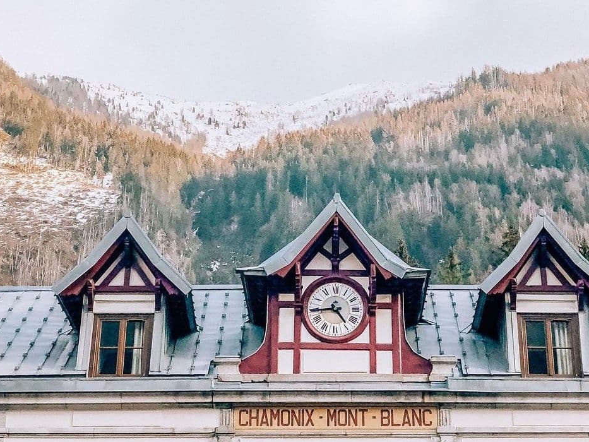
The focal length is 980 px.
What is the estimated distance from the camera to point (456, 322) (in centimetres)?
2176

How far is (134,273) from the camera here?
2033cm

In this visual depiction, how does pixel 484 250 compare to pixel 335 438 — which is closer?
pixel 335 438

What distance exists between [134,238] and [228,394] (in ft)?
12.1

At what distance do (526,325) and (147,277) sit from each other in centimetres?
780

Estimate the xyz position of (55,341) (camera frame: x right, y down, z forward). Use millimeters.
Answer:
(-5133, 2601, 21321)

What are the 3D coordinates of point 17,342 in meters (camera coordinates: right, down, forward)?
(-5.98, 2.62, 21.42)

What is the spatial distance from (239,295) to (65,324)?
13.2 ft

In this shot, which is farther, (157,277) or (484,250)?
(484,250)

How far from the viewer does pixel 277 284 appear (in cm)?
1989

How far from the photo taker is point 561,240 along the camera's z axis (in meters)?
19.7

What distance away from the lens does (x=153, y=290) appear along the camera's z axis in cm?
2010

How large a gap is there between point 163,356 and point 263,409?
248 centimetres

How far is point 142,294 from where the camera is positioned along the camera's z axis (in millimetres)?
20190

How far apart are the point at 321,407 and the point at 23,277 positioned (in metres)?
59.2

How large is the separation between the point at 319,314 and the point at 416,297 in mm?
2138

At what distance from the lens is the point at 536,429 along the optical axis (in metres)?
18.9

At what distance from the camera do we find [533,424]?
18952 mm

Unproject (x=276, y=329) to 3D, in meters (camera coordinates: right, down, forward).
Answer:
(-0.37, 2.18, 19.68)

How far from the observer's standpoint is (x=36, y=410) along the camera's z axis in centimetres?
1936

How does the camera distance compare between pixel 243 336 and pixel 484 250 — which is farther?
pixel 484 250
